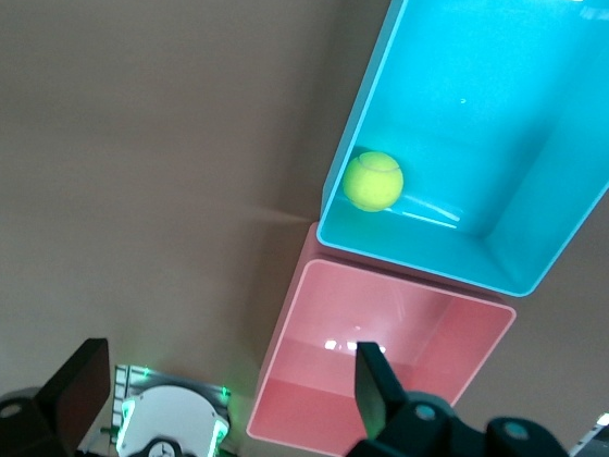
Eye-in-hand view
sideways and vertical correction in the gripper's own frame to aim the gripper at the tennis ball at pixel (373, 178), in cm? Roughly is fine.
13 cm right; 5 cm up.
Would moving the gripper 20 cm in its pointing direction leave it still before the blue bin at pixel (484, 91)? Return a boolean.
True
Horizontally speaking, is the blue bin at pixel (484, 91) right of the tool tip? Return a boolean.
True
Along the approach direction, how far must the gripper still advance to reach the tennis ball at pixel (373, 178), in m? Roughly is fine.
0.29 m.
